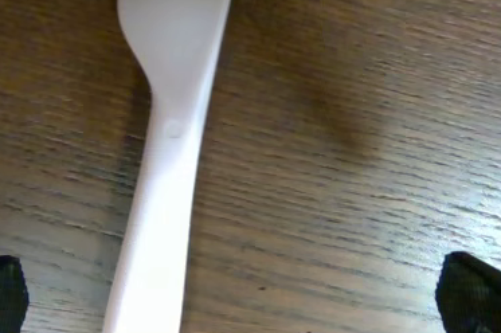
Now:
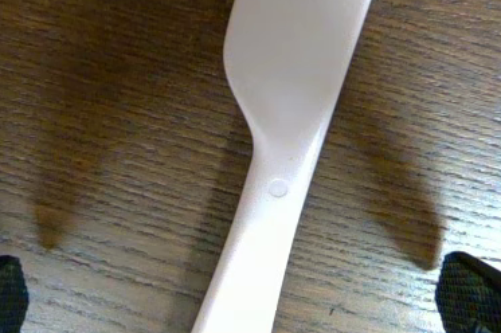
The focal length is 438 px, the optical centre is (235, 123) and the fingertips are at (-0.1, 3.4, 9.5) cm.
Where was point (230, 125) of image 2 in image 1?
[134, 77]
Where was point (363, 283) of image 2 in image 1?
[269, 222]
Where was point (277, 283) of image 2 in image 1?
[184, 232]
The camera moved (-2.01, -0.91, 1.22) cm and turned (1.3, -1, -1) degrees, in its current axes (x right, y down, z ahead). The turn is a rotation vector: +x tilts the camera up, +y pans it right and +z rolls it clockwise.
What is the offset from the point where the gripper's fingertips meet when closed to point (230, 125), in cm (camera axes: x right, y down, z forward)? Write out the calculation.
Match in image 1: (134, 77)
Lens distortion: small
Without the rotation = (134, 77) rotated by (-1.3, 1, 1) degrees = (143, 86)
Parallax in x = 143 - 230 = -87 px
Pixels from centre = 143 - 235 = -92 px
Depth = (focal length · move right - pixels from centre · move ahead) / parallax = (438 · (-2.01) - (-92) · 1.22) / (-87) = (-880.38 - (-112.24)) / (-87) = -768.14 / (-87) = 8.8 cm
Right of the camera = (x - centre x) · depth / focal length = (230 - 235) · 8.8 / 438 = -0.1 cm
Down from the camera = (y - centre y) · depth / focal length = (125 - 123) · 8.8 / 438 = 0.0 cm
Offset = (right, down, depth) - fingertips = (-0.1, 0.0, 8.8) - (-0.1, 3.4, 9.5) = (0.0, -3.4, -0.7) cm
Is that point where the fingertips would close? no
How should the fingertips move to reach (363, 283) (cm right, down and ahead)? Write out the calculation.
Match in image 1: (269, 222)
Lens distortion: small
Without the rotation = (269, 222) rotated by (-1.3, 1, 1) degrees = (275, 233)
Parallax in x = 275 - 363 = -88 px
Pixels from centre = 275 - 235 = 40 px
Depth = (focal length · move right - pixels from centre · move ahead) / parallax = (438 · (-2.01) - 40 · 1.22) / (-88) = (-880.38 - 48.8) / (-88) = -929.18 / (-88) = 10.6 cm
Right of the camera = (x - centre x) · depth / focal length = (363 - 235) · 10.6 / 438 = 3.1 cm
Down from the camera = (y - centre y) · depth / focal length = (283 - 123) · 10.6 / 438 = 3.9 cm
Offset = (right, down, depth) - fingertips = (3.1, 3.9, 10.6) - (-0.1, 3.4, 9.5) = (3.2, 0.5, 1.1) cm
Is that point where the fingertips would close? maybe
